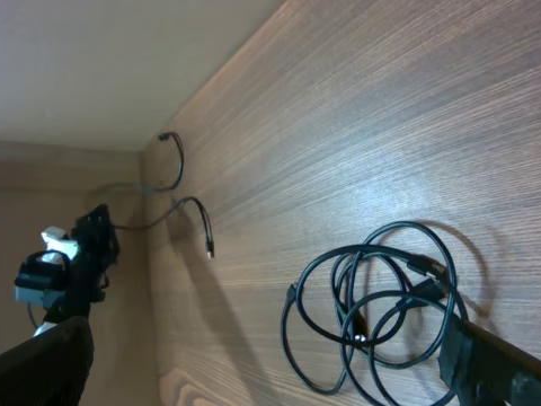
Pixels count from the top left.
Question: Does the camera see pixel (464,50) from a shorter distance than pixel (14,18)? (yes/no)
Answer: Yes

Question: Tell me the distance from the camera to pixel (171,377). (Unit: meters) Round it.
Answer: I'd estimate 0.85 m.

Question: From where this photo was taken, how far away is pixel (451,249) (meters)? Round it.
Answer: It's about 0.32 m away.

Question: How far is pixel (236,359) from where the picture was taken (meters)? Round it.
Answer: Around 0.61 m.

